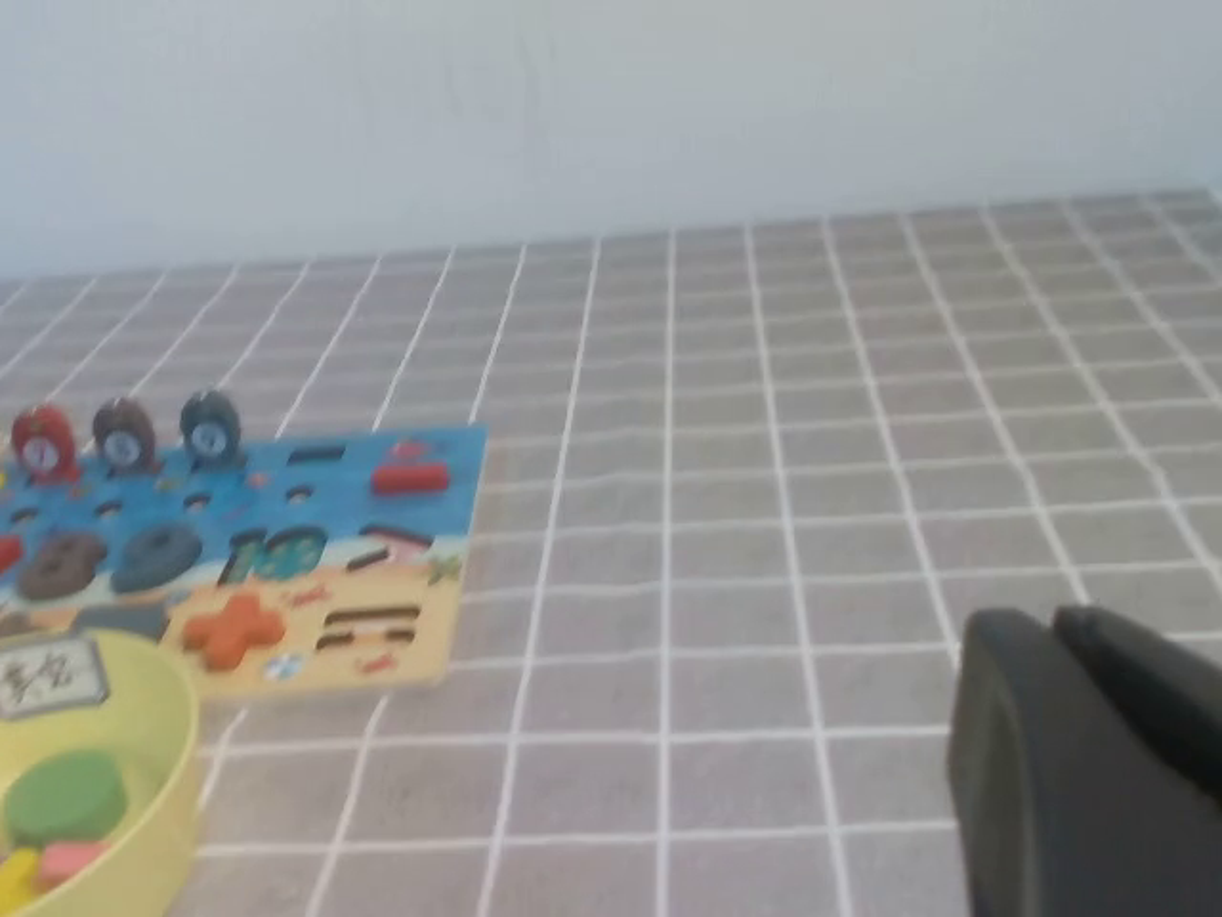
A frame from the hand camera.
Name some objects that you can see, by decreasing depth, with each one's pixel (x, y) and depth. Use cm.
1. toy clock: [42, 440], 52.7 cm
2. toy clock: [123, 430], 51.9 cm
3. toy clock: [209, 423], 51.5 cm
4. red toy block: [419, 476], 49.3 cm
5. colorful busy board: [306, 564], 45.5 cm
6. orange cross piece: [224, 639], 40.9 cm
7. white card: [37, 677], 36.7 cm
8. yellow bowl: [147, 723], 36.2 cm
9. green round block: [73, 795], 34.8 cm
10. pink block: [60, 862], 31.8 cm

